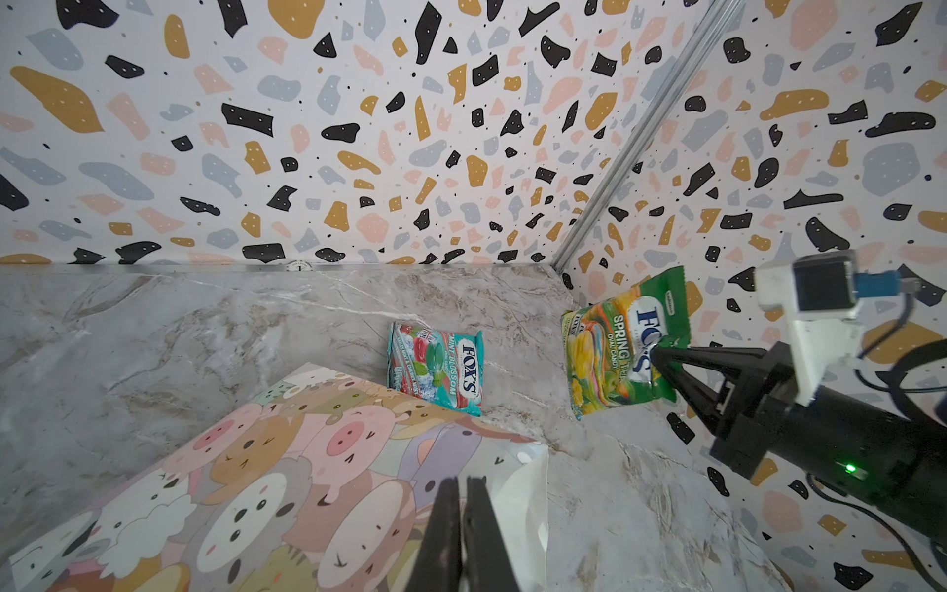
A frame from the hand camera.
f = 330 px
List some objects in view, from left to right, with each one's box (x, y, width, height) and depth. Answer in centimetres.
- cartoon animal print mat: [9, 364, 539, 228]; 18.7 cm
- teal red candy bag: [388, 322, 96, 94]; 47.6 cm

